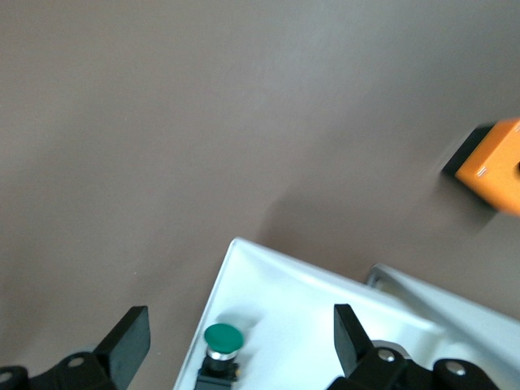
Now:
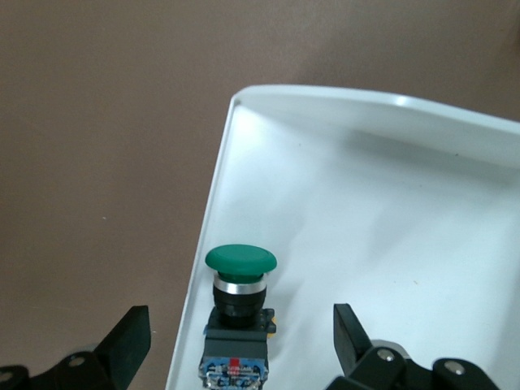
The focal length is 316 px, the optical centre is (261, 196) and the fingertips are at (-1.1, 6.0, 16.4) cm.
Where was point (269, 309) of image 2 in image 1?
[236, 363]
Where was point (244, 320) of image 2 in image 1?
[221, 372]
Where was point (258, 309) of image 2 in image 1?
[230, 367]
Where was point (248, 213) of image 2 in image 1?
[232, 307]
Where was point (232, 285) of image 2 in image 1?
[217, 353]
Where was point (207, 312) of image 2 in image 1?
[200, 360]
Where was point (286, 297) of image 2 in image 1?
[248, 357]
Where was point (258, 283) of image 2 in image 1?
[232, 353]
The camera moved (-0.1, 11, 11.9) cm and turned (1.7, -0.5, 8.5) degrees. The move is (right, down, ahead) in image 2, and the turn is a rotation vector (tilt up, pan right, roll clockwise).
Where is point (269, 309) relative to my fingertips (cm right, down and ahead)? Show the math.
Same point in image 1: (236, 363)
Lens distortion: small
Without the rotation = (236, 363) rotated by (-1.7, 0.5, -8.5) degrees = (264, 377)
Disparity in y = 377 − 309 = 68 px
Pixels from centre = 377 − 196 = 181 px
Depth = (focal length × move down − pixels from centre × move ahead) / disparity = (316 × 11 − 181 × 11.9) / 68 = (3476 − 2153.9) / 68 = 1322.1 / 68 = 19.4 cm
Right of the camera = (x − centre x) × depth / focal length = (269 − 261) × 19.4 / 316 = 0.5 cm
Down from the camera = (y − centre y) × depth / focal length = (309 − 196) × 19.4 / 316 = 6.9 cm
Offset = (right, down, depth) − fingertips = (0.5, 6.9, 19.4) − (-1.1, 6.0, 16.4) = (1.6, 0.9, 3.0) cm
Between the fingers? no
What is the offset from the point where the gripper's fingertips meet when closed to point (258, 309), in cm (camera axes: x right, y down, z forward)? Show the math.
Same point in image 1: (230, 367)
Lens distortion: small
Without the rotation = (230, 367) rotated by (-1.7, 0.5, -8.5) degrees = (259, 382)
Disparity in y = 382 − 309 = 73 px
Pixels from centre = 382 − 196 = 186 px
Depth = (focal length × move down − pixels from centre × move ahead) / disparity = (316 × 11 − 186 × 11.9) / 73 = (3476 − 2213.4) / 73 = 1262.6 / 73 = 17.3 cm
Right of the camera = (x − centre x) × depth / focal length = (258 − 261) × 17.3 / 316 = -0.2 cm
Down from the camera = (y − centre y) × depth / focal length = (309 − 196) × 17.3 / 316 = 6.2 cm
Offset = (right, down, depth) − fingertips = (-0.2, 6.2, 17.3) − (-1.1, 6.0, 16.4) = (0.9, 0.2, 0.9) cm
Between the fingers? maybe
